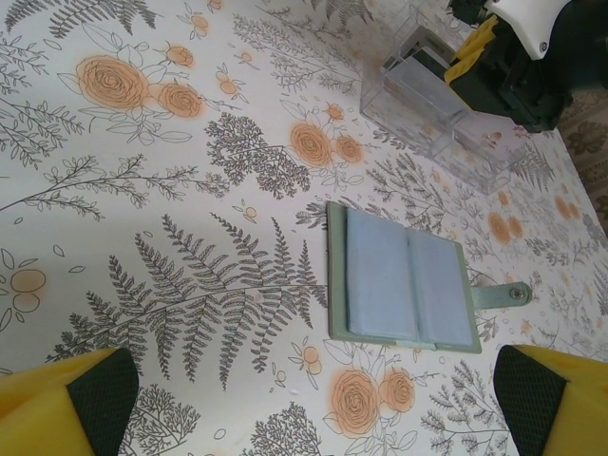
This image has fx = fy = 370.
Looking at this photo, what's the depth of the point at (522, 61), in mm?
Relative to the camera, the point at (522, 61) sits at a depth of 250mm.
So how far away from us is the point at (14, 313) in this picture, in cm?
From the viewpoint of this photo, the point at (14, 313) is 16.0cm away.
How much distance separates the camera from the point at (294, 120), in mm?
The point at (294, 120) appears at a camera distance of 304mm.
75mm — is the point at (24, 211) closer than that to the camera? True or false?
false
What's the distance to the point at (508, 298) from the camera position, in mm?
The point at (508, 298) has a depth from the camera of 335mm.
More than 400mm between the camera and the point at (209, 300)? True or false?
false
